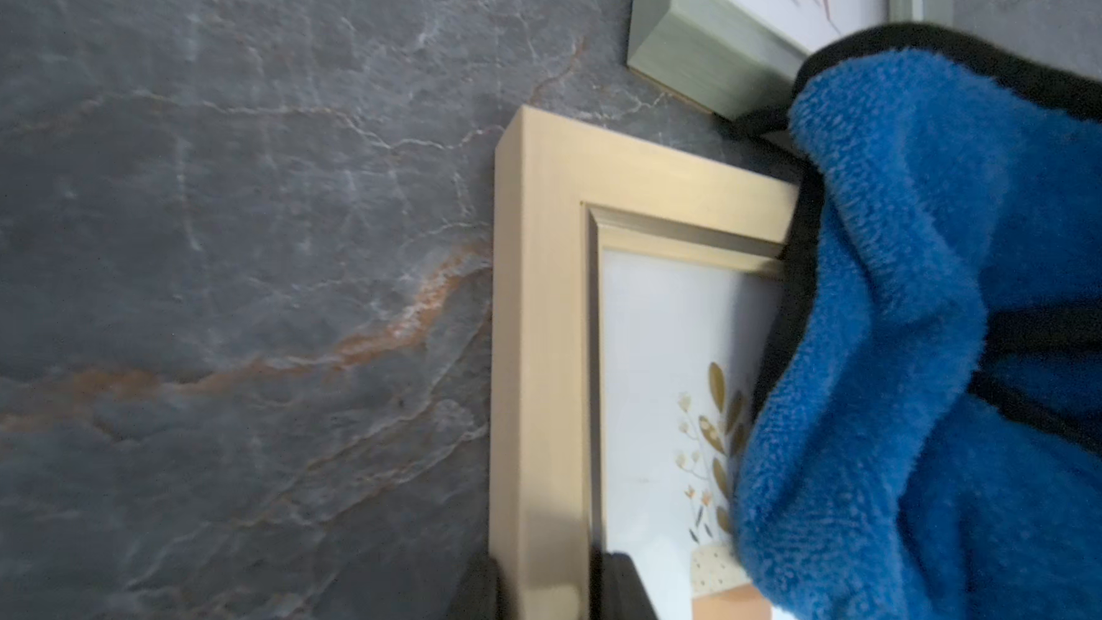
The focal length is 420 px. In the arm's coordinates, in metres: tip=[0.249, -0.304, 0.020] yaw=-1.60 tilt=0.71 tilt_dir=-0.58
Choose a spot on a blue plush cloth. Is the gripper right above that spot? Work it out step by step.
Blue plush cloth: at (934, 528)
Where the gripper would land: (533, 579)
Offset right in the image ~ 0.085 m
Offset up in the image ~ 0.009 m
Image right, in the arm's axes = (cos(yaw), sin(yaw)) = (cos(-1.60), sin(-1.60)) = (-0.029, -1.000)
Image up, in the arm's axes = (-sin(yaw), cos(yaw)) = (1.000, -0.029)
Move = offset right * image right + offset up * image up = 0.085 * (-0.029, -1.000) + 0.009 * (1.000, -0.029) = (0.007, -0.085) m
New position = tip + move = (0.249, -0.304) + (0.007, -0.085) = (0.256, -0.389) m
Length of the move = sqrt(0.007**2 + (-0.085)**2) = 0.085 m
Lined up (within 0.02 m)? 0.085 >= 0.02, so no
